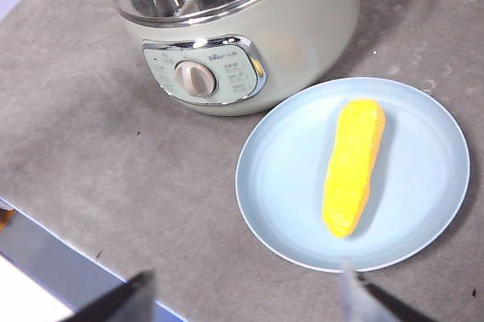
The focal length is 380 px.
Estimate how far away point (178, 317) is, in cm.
35.2
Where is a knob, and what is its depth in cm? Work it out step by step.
Position in the image: (197, 79)
Edges: (180, 62), (212, 93)
Apparent size = √((212 - 180)² + (93 - 62)²) = 45 px
Real size ≈ 4.0 cm
Distance = focal length · real size / apparent size = 380 · 4.0 / 45 = 33.8 cm
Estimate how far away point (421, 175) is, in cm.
33.9
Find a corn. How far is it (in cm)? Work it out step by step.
Position in the image: (360, 125)
Edges: (329, 162), (371, 172)
Apparent size = √((371 - 329)² + (172 - 162)²) = 43 px
Real size ≈ 3.6 cm
Distance = focal length · real size / apparent size = 380 · 3.6 / 43 = 31.8 cm
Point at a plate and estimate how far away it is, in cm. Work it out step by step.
Position in the image: (421, 172)
Edges: (236, 174), (469, 174)
Apparent size = 469 - 236 = 233 px
Real size ≈ 20.0 cm
Distance = focal length · real size / apparent size = 380 · 20.0 / 233 = 32.6 cm
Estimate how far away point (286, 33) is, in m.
0.341
